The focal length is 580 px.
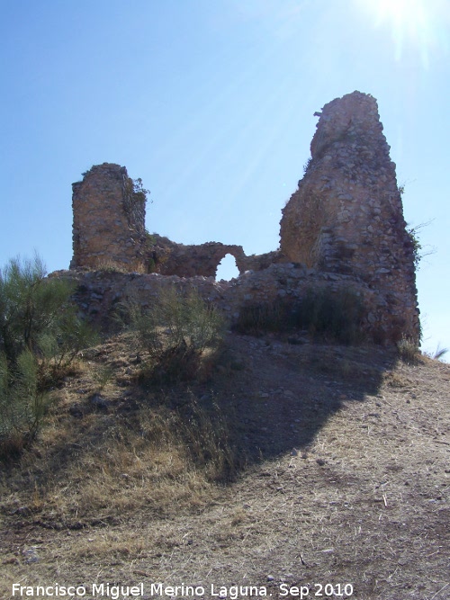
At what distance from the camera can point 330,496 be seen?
491 centimetres

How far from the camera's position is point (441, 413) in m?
7.46

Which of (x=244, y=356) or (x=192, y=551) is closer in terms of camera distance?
(x=192, y=551)

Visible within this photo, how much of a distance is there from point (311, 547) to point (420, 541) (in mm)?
761

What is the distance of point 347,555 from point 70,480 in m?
2.85

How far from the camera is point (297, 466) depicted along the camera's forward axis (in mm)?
5574

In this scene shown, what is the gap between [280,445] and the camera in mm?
6105

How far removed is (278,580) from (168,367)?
439 cm

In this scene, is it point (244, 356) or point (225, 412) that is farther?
point (244, 356)

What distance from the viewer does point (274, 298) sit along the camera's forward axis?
1074cm

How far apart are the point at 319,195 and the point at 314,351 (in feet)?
14.4

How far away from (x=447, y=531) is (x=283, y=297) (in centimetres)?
687

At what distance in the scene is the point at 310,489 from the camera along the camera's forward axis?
16.7ft

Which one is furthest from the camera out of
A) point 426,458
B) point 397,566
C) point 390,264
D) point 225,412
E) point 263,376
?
point 390,264

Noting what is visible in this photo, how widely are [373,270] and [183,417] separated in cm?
651

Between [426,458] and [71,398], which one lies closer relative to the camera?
[426,458]

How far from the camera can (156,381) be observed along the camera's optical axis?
7676 millimetres

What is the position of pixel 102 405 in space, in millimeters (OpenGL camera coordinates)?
(-1504, -1289, -7059)

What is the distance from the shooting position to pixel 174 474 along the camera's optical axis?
550 cm

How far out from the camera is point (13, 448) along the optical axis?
20.3 feet

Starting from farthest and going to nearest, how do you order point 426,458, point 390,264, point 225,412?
1. point 390,264
2. point 225,412
3. point 426,458

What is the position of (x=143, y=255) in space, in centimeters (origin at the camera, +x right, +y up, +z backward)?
(-196, 108, -1384)

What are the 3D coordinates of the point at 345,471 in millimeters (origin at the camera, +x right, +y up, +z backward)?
(1118, -1600, -5367)
